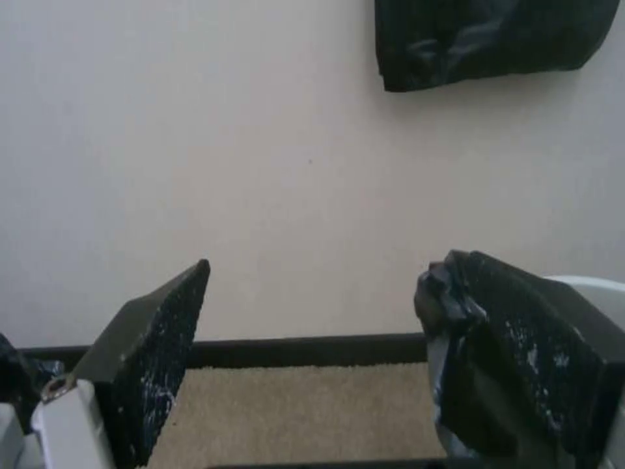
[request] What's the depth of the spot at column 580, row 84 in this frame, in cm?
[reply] 44.0 centimeters.
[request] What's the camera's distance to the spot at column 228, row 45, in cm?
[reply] 42.9 centimeters.
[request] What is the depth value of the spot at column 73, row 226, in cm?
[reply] 54.9 centimeters.
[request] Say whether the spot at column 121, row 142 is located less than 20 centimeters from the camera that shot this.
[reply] No.
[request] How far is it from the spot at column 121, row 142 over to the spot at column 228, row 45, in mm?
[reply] 207 millimeters.
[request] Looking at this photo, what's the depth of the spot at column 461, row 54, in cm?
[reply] 40.2 centimeters.
